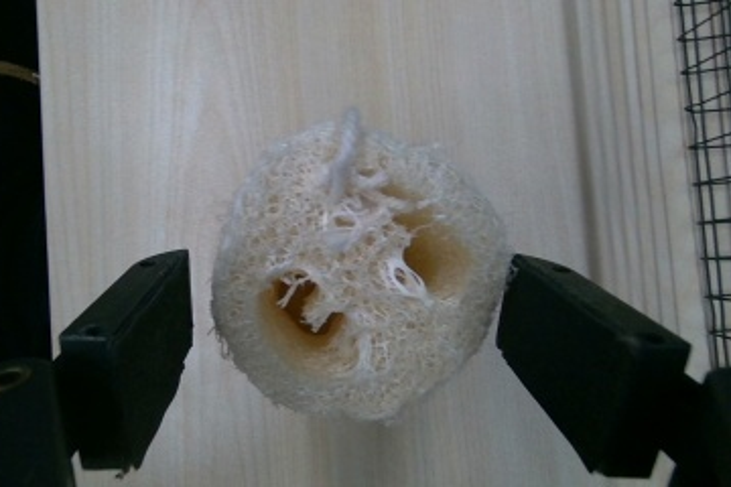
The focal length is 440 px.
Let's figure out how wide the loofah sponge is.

~5.8 cm

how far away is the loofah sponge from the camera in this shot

~8.9 cm

